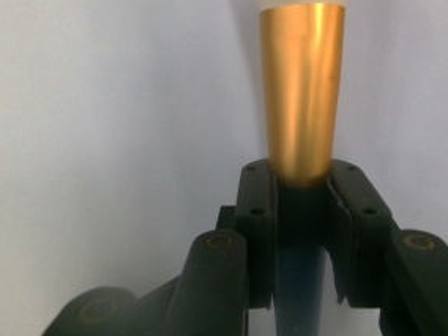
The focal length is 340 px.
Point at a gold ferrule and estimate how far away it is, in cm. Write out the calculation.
Pixel: (302, 27)
Endpoints: (302, 5), (302, 186)
Apparent span = 186 - 5 = 181 px
Actual span ≈ 4.3 cm
Depth = focal length * actual span / apparent span = 340 * 4.3 / 181 = 8.1 cm
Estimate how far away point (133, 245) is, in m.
0.135
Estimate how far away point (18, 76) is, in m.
0.130
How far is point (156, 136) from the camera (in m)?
0.129
